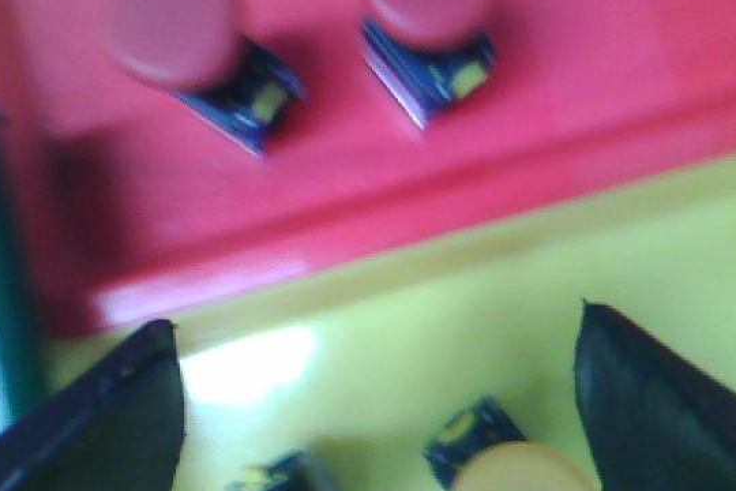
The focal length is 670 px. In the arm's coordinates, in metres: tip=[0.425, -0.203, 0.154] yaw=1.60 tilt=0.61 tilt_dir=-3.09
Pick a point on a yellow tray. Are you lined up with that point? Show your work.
Yellow tray: at (346, 363)
Going straight down, the gripper lands at: (393, 358)
Error right in the picture: about -0.017 m
Error up in the picture: about -0.002 m
Picture right, in the arm's axes = (cos(yaw), sin(yaw)) = (cos(1.60), sin(1.60)) = (-0.029, 1.000)
Picture up, in the arm's axes = (-sin(yaw), cos(yaw)) = (-1.000, -0.029)
Move = error right * picture right + error up * picture up = -0.017 * (-0.029, 1.000) + (-0.002) * (-1.000, -0.029) = (0.002, -0.017) m
Target = tip + move = (0.425, -0.203) + (0.002, -0.017) = (0.427, -0.220) m
Distance to move = sqrt(0.002^2 + (-0.017)^2) = 0.017 m
Lined up (within 0.02 m)? 0.017 < 0.02, so yes
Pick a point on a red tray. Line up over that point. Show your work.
Red tray: at (653, 38)
Going straight down, the gripper lands at: (393, 358)
Error right in the picture: about 0.102 m
Error up in the picture: about 0.117 m
Picture right, in the arm's axes = (cos(yaw), sin(yaw)) = (cos(1.60), sin(1.60)) = (-0.029, 1.000)
Picture up, in the arm's axes = (-sin(yaw), cos(yaw)) = (-1.000, -0.029)
Move = error right * picture right + error up * picture up = 0.102 * (-0.029, 1.000) + 0.117 * (-1.000, -0.029) = (-0.120, 0.099) m
Target = tip + move = (0.425, -0.203) + (-0.120, 0.099) = (0.305, -0.104) m
Distance to move = sqrt((-0.120)^2 + 0.099^2) = 0.156 m
Lined up before the move (within 0.02 m)? 0.156 >= 0.02, so no
